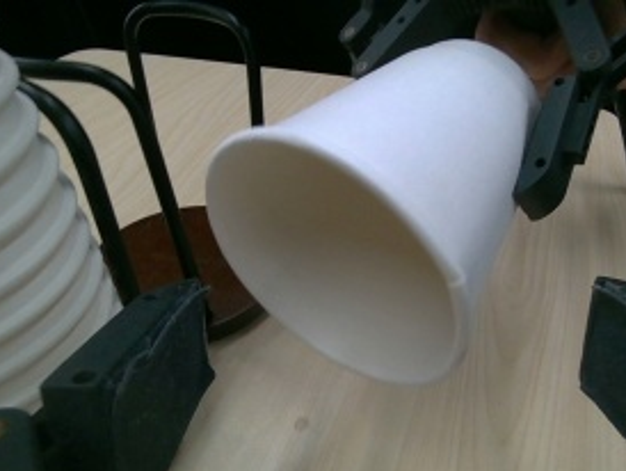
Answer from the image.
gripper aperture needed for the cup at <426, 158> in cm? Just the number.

7.4

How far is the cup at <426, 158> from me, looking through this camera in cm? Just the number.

11.3

